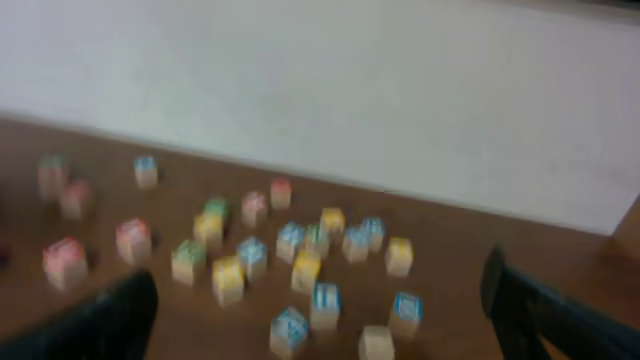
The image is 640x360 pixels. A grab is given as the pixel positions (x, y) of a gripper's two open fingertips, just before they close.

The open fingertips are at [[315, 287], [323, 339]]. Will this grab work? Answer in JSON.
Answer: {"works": true}

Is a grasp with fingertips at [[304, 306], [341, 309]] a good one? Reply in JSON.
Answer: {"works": true}

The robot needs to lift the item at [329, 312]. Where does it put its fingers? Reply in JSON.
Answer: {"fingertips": [[301, 311], [344, 311]]}

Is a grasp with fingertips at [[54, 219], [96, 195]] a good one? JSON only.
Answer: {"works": true}

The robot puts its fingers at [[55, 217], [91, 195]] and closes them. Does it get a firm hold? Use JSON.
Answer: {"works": true}

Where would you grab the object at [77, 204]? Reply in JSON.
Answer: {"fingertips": [[52, 212], [101, 202]]}

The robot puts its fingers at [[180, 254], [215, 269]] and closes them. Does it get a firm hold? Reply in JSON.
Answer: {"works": true}

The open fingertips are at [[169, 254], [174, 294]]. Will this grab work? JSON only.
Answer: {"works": false, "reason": "slips"}

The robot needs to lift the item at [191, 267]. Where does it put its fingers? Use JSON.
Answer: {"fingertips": [[164, 270], [214, 263]]}

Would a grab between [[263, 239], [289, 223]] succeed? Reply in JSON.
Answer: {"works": false, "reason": "misses"}

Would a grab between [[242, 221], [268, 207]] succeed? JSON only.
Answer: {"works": true}

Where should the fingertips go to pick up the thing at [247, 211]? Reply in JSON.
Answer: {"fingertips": [[236, 213], [273, 215]]}

